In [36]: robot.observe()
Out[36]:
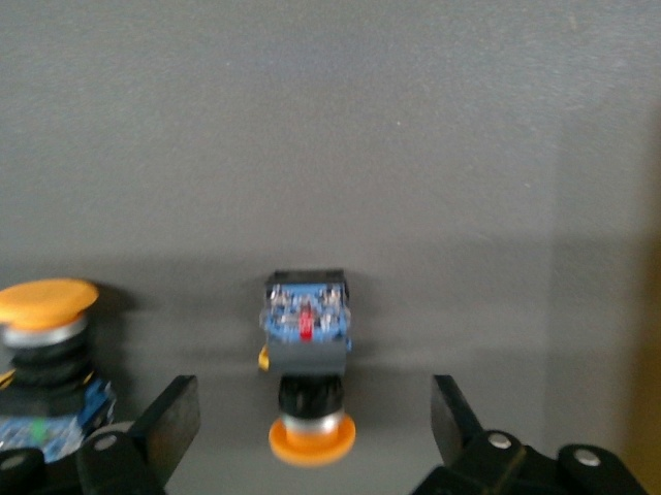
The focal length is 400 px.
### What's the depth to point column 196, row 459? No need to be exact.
21 cm.

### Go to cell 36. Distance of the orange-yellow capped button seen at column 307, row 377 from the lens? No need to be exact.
17 cm.

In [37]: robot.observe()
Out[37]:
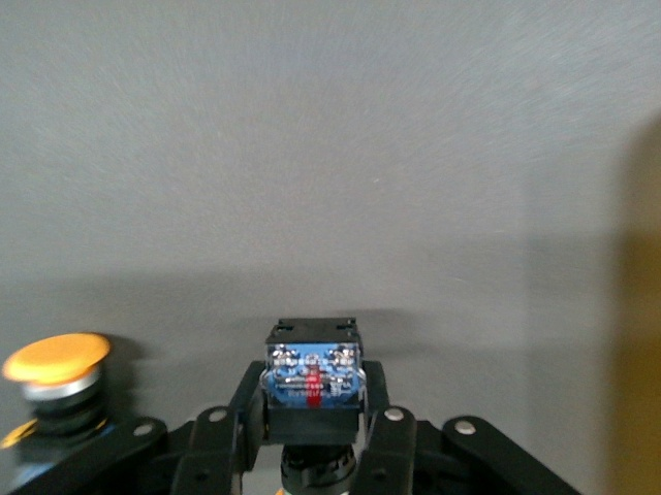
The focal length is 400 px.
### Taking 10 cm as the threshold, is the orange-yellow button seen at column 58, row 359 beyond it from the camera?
Yes.

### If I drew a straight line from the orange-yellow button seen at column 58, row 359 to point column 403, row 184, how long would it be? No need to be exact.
18 cm.

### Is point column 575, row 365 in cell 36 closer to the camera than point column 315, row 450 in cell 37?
No.

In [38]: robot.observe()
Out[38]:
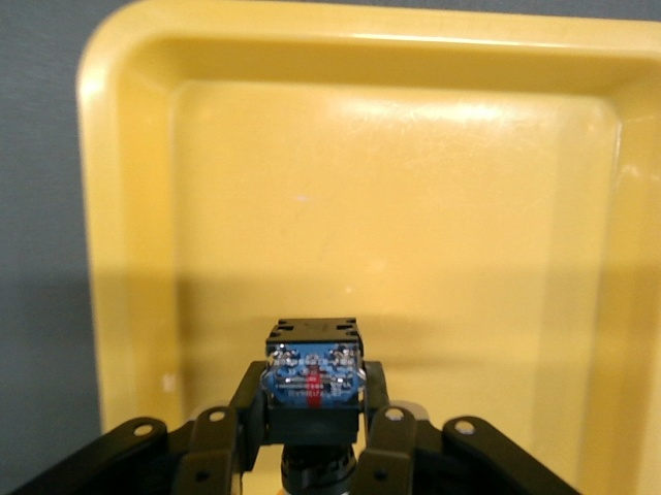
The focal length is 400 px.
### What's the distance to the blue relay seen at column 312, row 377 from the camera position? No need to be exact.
13 cm.

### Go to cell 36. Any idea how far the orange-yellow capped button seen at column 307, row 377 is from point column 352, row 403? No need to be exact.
4 cm.

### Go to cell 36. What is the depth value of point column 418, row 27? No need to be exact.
17 cm.

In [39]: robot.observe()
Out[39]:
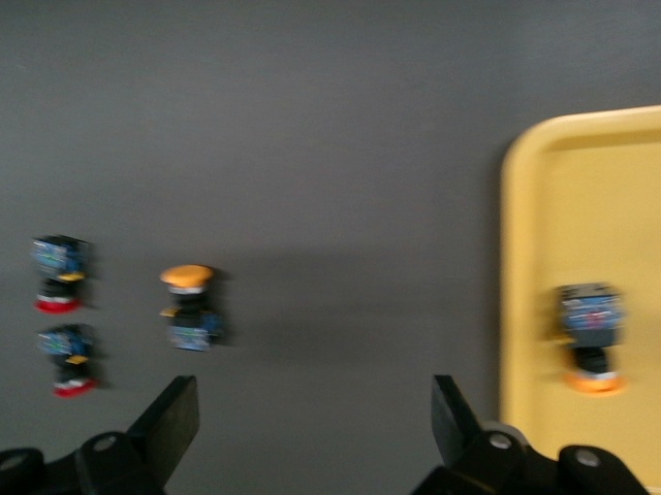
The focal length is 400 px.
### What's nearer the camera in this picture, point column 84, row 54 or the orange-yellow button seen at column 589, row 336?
The orange-yellow button seen at column 589, row 336.

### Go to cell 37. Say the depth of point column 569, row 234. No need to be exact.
19 cm.

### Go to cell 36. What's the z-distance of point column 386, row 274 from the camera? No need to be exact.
19 cm.

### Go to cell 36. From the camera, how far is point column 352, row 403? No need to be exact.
20 cm.

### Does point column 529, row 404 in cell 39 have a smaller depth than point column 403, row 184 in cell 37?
No.

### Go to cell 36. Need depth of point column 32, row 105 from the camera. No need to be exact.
18 cm.

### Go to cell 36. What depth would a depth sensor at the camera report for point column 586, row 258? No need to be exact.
19 cm.

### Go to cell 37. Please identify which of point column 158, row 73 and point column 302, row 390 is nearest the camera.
Point column 302, row 390.

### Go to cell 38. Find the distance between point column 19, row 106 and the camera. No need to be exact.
18 cm.

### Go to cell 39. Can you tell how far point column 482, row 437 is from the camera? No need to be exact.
11 cm.

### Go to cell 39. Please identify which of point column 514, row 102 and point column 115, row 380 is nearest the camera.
Point column 514, row 102.

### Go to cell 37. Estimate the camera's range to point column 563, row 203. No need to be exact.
19 cm.

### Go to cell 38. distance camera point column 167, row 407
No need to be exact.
19 cm.

